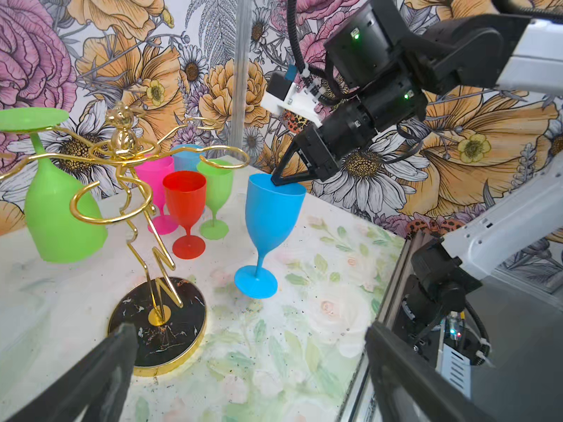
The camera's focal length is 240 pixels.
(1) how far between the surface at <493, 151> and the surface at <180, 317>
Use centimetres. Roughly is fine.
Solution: It's about 76cm.
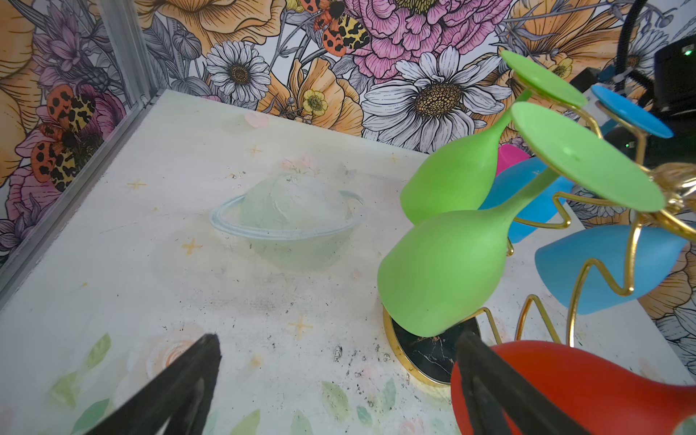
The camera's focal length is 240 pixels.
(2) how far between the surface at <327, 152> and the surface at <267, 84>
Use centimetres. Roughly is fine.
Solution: It's about 19cm.
